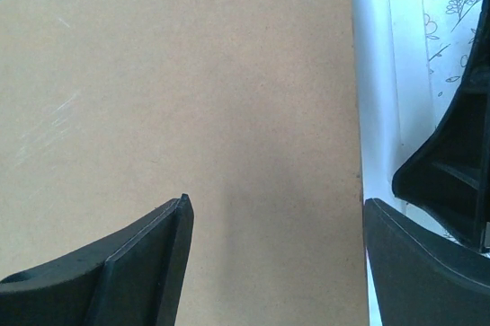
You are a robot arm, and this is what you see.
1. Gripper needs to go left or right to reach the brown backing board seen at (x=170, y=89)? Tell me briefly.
Easy: left.
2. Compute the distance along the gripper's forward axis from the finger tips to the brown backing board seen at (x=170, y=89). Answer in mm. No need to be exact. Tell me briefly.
Roughly 134 millimeters.
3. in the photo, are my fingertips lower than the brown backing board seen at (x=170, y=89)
Yes.
